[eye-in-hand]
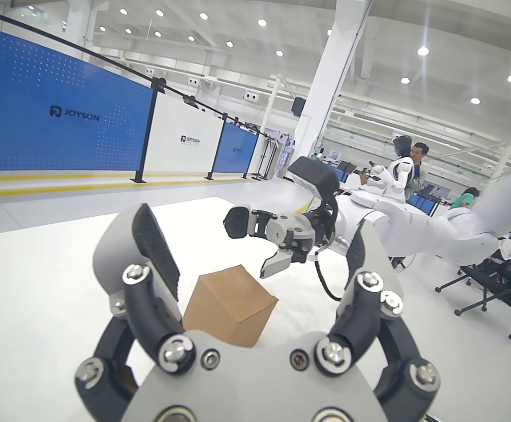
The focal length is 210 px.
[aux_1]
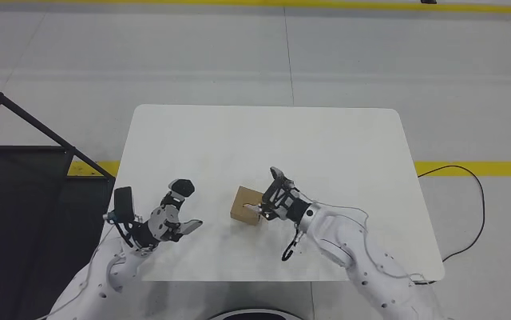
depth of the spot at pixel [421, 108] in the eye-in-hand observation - 5.28 metres
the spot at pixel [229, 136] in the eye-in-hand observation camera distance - 3.85 metres
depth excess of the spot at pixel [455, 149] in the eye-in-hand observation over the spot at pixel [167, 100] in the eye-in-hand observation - 2.66 metres
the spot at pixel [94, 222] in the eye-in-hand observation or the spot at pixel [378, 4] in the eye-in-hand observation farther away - the spot at pixel [378, 4] in the eye-in-hand observation
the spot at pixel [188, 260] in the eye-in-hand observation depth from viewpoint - 0.45 metres
